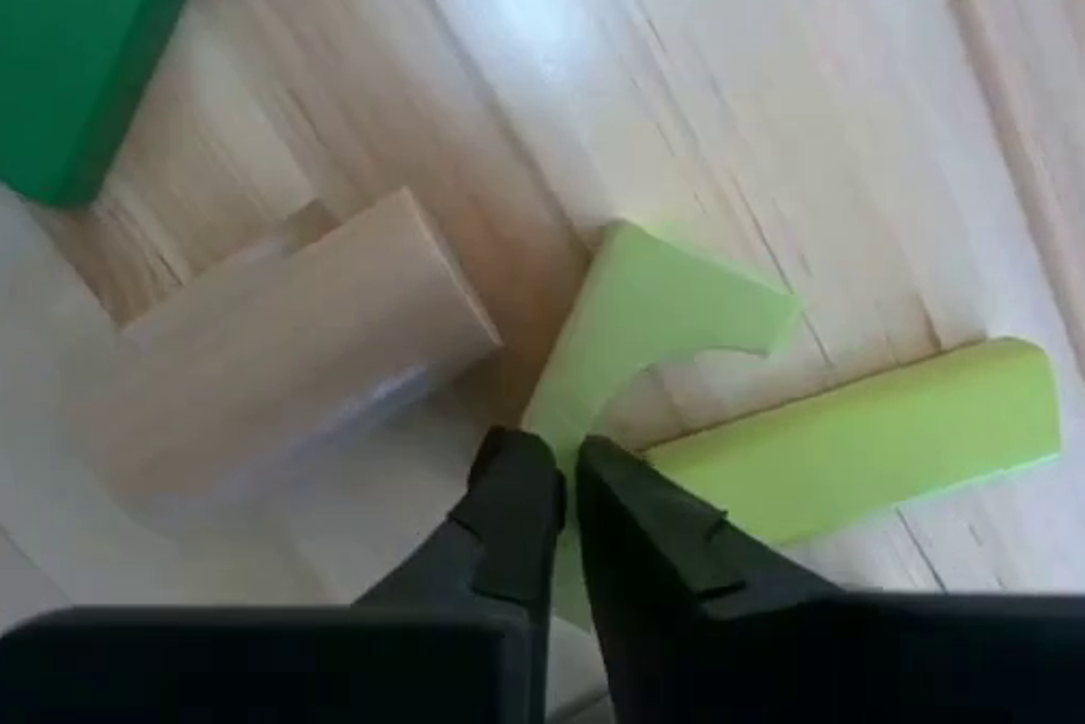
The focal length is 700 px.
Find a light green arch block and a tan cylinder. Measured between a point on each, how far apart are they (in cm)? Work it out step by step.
Light green arch block: pixel (660, 349), depth ≈ 10.9 cm
Tan cylinder: pixel (295, 349), depth ≈ 10.1 cm
Offset across the image ≈ 5.4 cm
Depth offset = 10.9 - 10.1 = 0.8 cm
Straight-line distance = √(offset across the image² + depth offset²) = √(5.4² + 0.8²) = 5.5 cm
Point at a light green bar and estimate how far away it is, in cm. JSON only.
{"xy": [854, 445], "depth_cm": 12.1}
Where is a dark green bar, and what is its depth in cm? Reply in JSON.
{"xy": [48, 59], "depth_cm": 10.0}
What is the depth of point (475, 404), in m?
0.131
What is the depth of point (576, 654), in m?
0.145
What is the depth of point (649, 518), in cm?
8.3
